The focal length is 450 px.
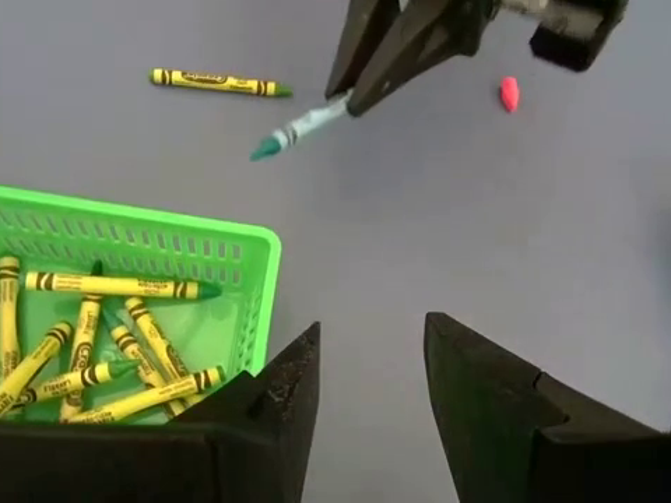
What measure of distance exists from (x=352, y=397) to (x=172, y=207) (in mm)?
145

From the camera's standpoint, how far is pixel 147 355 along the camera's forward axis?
0.214 meters

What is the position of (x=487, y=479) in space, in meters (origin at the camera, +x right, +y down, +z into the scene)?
(0.025, 0.037, 0.074)

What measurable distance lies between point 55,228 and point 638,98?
422 mm

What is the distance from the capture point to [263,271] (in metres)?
0.198

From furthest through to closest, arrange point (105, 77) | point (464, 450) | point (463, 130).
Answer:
point (463, 130)
point (105, 77)
point (464, 450)

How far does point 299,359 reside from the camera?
0.077m

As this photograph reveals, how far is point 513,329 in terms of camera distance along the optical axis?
267 mm

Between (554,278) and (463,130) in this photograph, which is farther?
(463,130)

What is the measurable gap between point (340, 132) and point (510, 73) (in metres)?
0.153

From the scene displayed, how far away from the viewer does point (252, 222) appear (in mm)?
261

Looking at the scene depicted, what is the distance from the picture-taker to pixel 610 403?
26.1 centimetres

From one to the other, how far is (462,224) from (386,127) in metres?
0.082

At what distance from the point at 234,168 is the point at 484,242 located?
0.161m

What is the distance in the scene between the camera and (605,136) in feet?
1.131

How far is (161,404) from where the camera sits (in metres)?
0.203

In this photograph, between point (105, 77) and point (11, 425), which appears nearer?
point (11, 425)

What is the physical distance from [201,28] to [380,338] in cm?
24.2

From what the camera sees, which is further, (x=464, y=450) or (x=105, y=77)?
(x=105, y=77)

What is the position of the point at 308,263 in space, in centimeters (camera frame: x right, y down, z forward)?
(-1.6, 0.7, 25.8)

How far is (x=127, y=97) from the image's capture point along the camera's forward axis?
278 mm

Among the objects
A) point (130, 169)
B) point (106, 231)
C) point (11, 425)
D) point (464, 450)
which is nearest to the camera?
point (11, 425)

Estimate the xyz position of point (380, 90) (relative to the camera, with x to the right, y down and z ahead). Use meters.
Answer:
(0.022, -0.078, 0.220)
